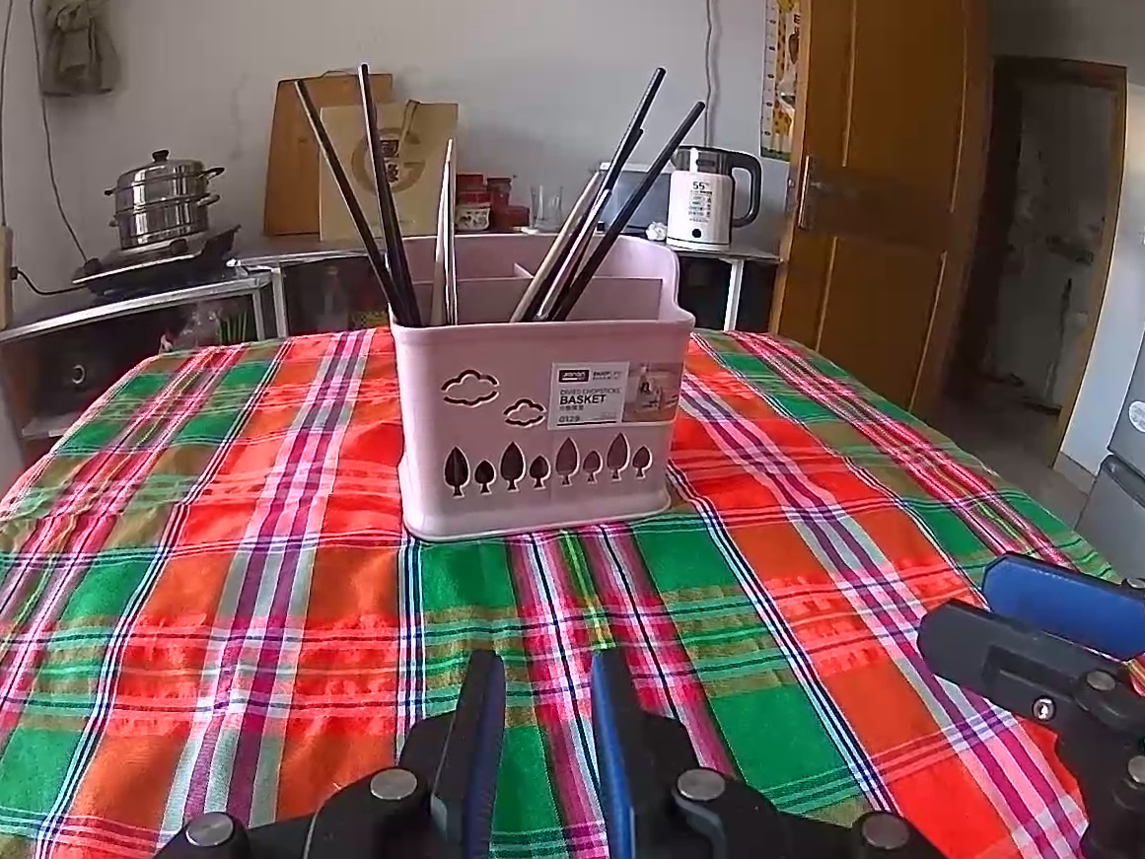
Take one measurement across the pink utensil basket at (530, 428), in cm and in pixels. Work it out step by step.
Real span ≈ 13.9 cm
Edge pixels: (400, 390), (682, 377)
Span in the image = √((682 - 400)² + (390 - 377)²) = 282 px
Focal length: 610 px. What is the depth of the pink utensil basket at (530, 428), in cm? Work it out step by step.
Distance from the camera = focal length · real span / span in the image = 610 · 13.9 / 282 = 30.1 cm
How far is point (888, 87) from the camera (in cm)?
108.9
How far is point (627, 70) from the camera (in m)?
1.349
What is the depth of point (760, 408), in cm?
48.1
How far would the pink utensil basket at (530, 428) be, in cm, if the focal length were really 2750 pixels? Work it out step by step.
Distance from the camera = focal length · real span / span in the image = 2750 · 13.9 / 282 = 135.5 cm
